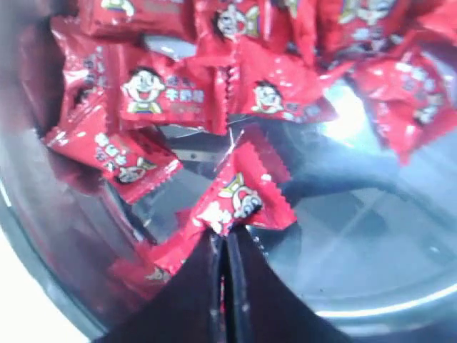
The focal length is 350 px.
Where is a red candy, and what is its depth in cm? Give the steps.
Position in the image: (111, 18)
Endpoints: (81, 20), (193, 20)
Apparent span = 193 − 81 = 112 px
True span ≈ 3.7 cm
Distance from the camera = focal length × true span / apparent span = 350 × 3.7 / 112 = 11.6 cm
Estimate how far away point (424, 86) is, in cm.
10.6
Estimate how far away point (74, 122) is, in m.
0.123
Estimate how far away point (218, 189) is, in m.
0.109
